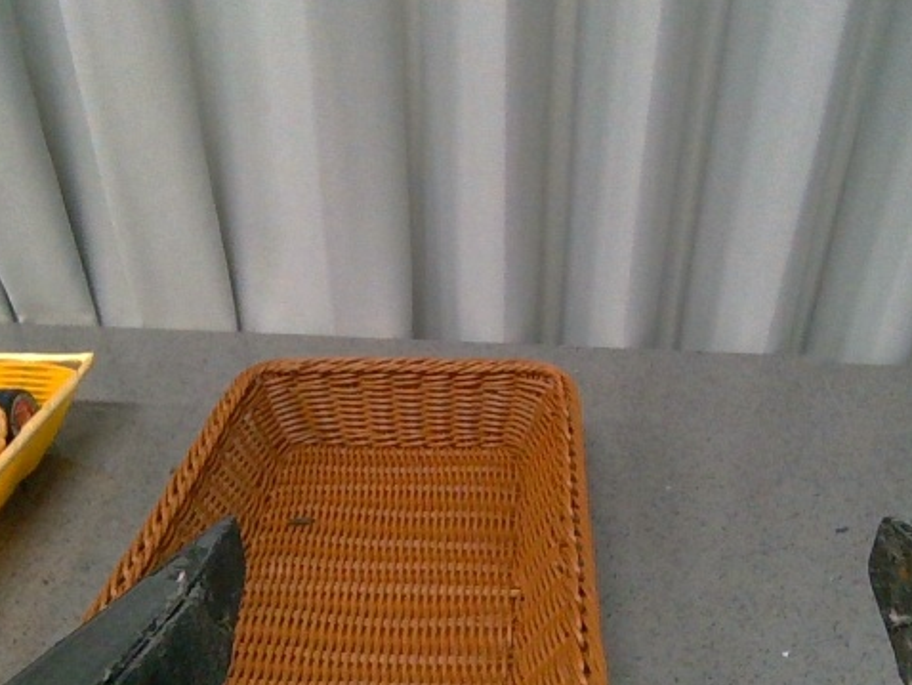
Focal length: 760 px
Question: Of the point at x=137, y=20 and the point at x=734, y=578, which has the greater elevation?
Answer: The point at x=137, y=20.

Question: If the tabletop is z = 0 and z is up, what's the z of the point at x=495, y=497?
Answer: 0.015 m.

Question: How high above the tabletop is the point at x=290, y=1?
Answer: 0.303 m.

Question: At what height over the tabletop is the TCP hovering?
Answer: 0.277 m.

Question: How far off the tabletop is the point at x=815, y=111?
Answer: 0.224 m.

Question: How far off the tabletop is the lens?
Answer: 0.346 m.

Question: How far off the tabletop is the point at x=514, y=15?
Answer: 0.292 m.

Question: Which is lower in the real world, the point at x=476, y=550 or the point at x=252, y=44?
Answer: The point at x=476, y=550.

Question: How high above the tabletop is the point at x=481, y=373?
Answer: 0.067 m.

